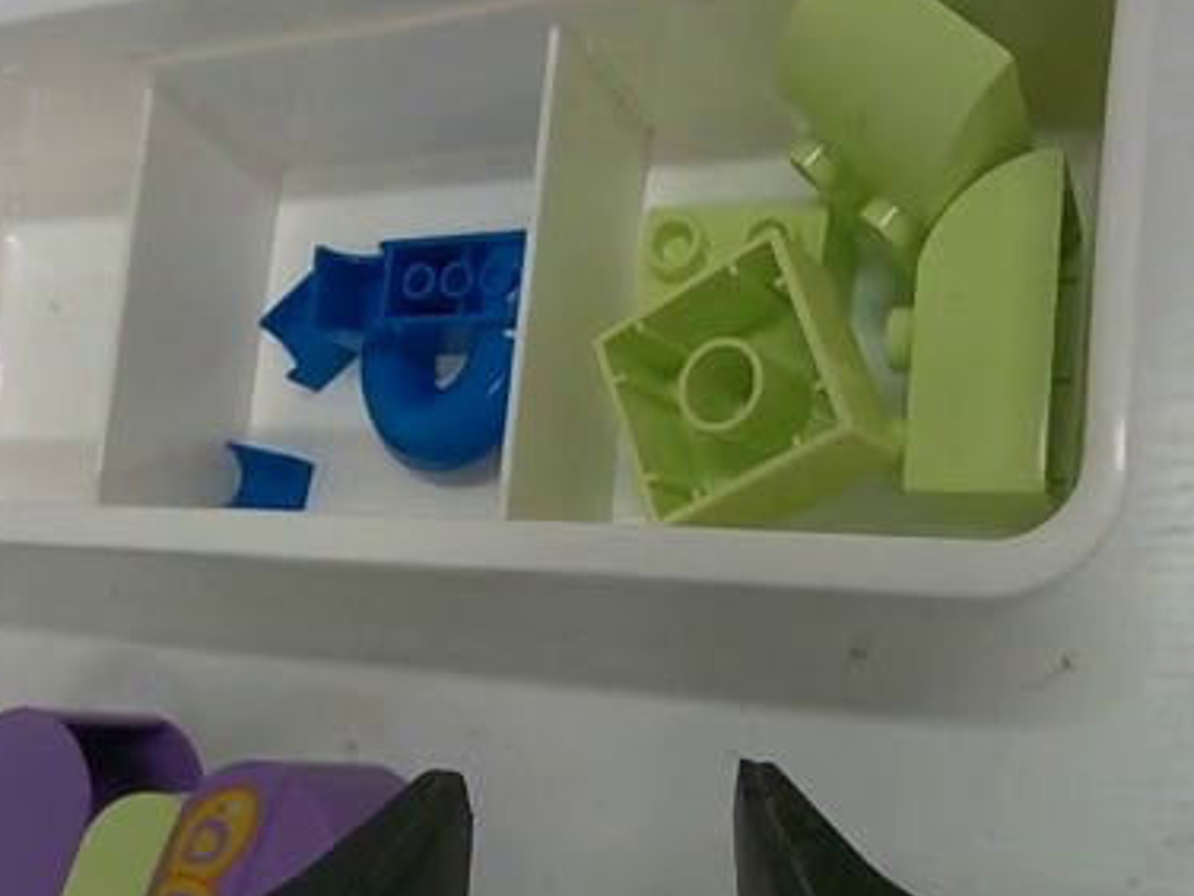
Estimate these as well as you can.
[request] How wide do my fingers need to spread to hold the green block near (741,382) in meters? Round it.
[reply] 0.03
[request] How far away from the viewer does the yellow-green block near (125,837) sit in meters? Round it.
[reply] 0.23
